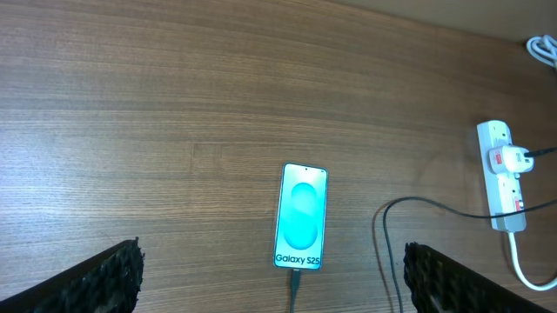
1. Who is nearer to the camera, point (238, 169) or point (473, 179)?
point (238, 169)
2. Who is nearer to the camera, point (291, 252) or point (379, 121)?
point (291, 252)
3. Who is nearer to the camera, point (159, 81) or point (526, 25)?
point (159, 81)
